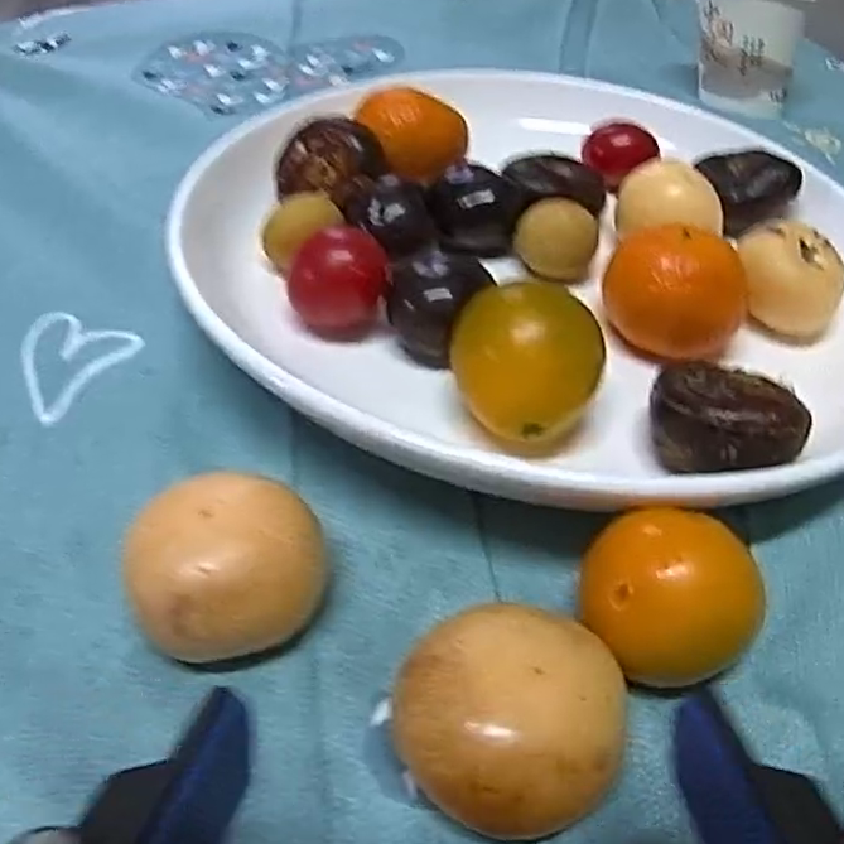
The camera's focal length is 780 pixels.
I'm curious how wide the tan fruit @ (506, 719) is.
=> 43 millimetres
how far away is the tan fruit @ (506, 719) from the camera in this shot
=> 127 millimetres
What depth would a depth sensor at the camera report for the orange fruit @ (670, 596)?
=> 148 millimetres
